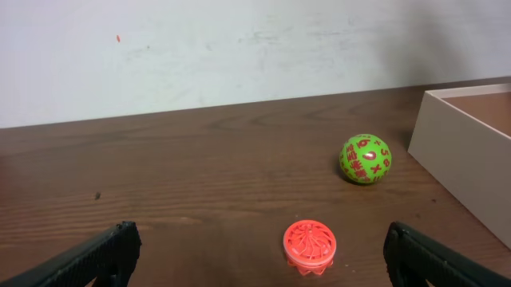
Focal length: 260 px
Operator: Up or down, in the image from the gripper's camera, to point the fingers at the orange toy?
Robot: Down
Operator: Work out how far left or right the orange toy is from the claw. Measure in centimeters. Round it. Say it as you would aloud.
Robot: Five centimetres to the right
